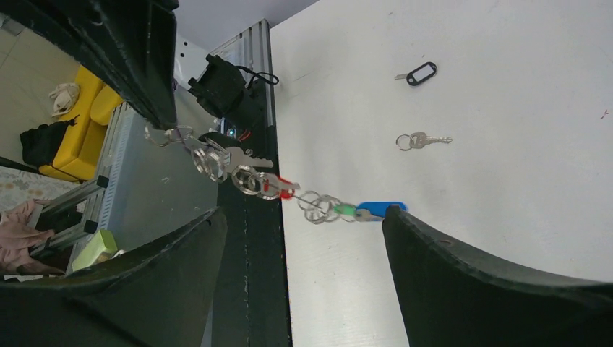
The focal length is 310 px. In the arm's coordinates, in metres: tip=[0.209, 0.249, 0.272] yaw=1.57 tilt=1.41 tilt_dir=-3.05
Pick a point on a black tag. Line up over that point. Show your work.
Black tag: pixel (421, 72)
Spot straight below the gripper: (415, 290)
Gap right in the picture ~ 0.060 m
Gap up in the picture ~ 0.300 m
Picture right, in the arm's axes = (cos(yaw), sin(yaw)) = (cos(1.57), sin(1.57)) = (0.001, 1.000)
Picture up, in the arm's axes = (-sin(yaw), cos(yaw)) = (-1.000, 0.001)
Move = gap right * picture right + gap up * picture up = 0.060 * (0.001, 1.000) + 0.300 * (-1.000, 0.001) = (-0.300, 0.060) m
New position = tip + move = (0.209, 0.249) + (-0.300, 0.060) = (-0.091, 0.309) m
Distance to move = sqrt((-0.300)**2 + 0.060**2) = 0.306 m
Lined up before moving (within 0.02 m)? 0.306 >= 0.02, so no
